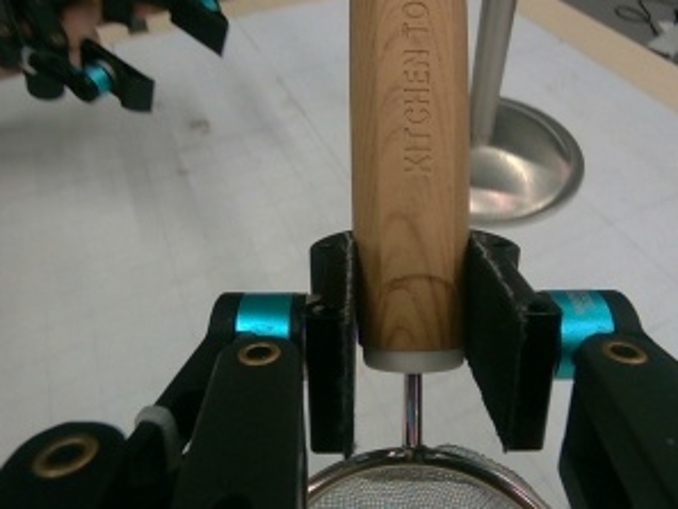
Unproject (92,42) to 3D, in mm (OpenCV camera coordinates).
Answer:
(-126, -109, 258)

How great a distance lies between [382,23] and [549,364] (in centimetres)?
6.0

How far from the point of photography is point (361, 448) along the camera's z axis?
221mm

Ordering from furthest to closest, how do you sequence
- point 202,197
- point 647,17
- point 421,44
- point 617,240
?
1. point 647,17
2. point 202,197
3. point 617,240
4. point 421,44

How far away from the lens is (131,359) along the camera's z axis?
0.847ft

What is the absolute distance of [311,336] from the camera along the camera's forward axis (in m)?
0.07

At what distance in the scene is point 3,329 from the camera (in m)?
0.28

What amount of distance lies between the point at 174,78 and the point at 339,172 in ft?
0.65

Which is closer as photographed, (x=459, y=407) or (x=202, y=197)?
(x=459, y=407)

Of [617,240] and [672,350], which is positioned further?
[617,240]

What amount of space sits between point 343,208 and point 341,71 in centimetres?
17.3

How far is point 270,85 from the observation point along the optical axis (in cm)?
42.7

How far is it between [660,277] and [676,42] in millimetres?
1590

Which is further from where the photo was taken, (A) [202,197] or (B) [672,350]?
(A) [202,197]

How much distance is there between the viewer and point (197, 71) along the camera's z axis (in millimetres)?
449

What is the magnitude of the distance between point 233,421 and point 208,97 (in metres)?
0.41

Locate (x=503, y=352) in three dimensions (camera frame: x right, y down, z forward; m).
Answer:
(0.024, 0.014, 0.070)

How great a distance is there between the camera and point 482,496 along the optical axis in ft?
0.29

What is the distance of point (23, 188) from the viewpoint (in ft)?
1.16

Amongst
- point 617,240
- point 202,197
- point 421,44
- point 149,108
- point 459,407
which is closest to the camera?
point 421,44

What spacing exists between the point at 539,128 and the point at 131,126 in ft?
1.03

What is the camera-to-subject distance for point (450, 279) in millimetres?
81

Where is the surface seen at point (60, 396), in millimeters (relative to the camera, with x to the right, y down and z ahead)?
(-136, 70, 247)
